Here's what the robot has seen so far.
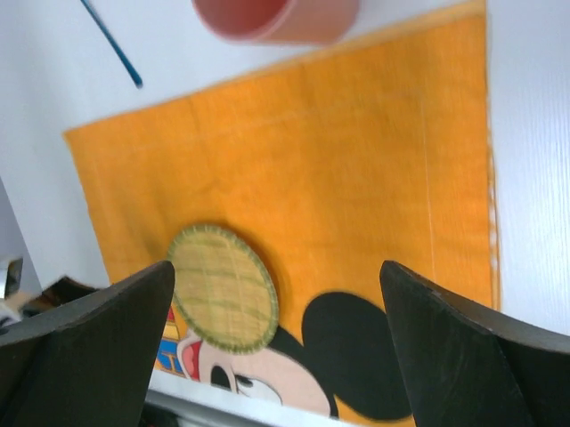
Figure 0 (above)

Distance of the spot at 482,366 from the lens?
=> 7.5cm
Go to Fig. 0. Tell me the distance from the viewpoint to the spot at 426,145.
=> 29.4cm
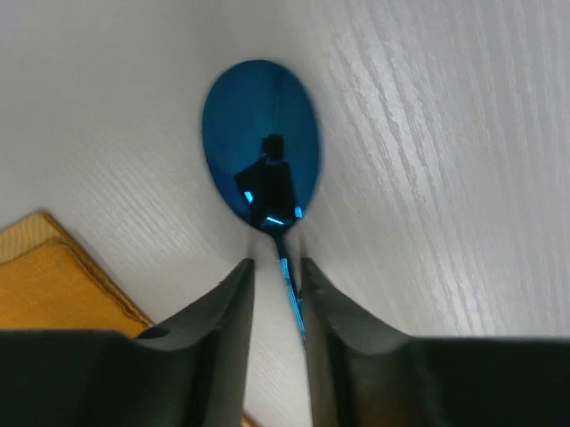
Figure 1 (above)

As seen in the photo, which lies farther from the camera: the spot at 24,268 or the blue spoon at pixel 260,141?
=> the spot at 24,268
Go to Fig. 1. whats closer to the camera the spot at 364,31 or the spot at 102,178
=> the spot at 364,31
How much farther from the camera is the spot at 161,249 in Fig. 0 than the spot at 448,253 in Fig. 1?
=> 35.4cm
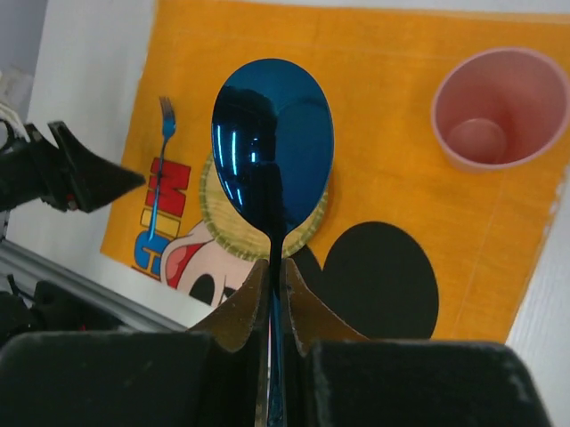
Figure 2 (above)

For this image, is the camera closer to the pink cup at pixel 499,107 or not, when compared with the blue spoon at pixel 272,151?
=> no
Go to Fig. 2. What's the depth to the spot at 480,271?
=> 36.0cm
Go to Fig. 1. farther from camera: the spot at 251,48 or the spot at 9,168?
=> the spot at 9,168
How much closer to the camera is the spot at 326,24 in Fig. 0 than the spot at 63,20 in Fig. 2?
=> 35.6cm
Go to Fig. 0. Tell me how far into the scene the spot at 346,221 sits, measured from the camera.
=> 34.9cm
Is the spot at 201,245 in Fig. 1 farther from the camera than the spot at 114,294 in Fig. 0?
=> yes
